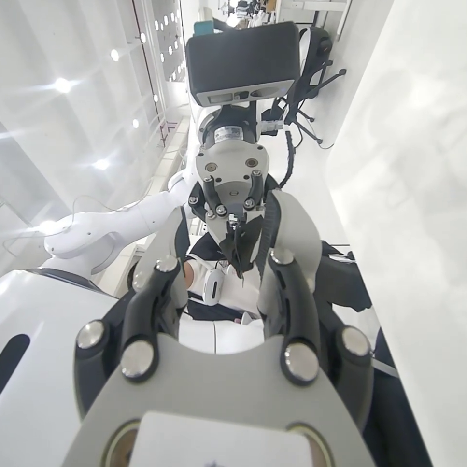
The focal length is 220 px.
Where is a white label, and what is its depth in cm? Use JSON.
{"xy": [174, 445], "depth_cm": 4.5}
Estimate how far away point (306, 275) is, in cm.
8.7
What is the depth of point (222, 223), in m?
0.182
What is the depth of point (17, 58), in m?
3.567
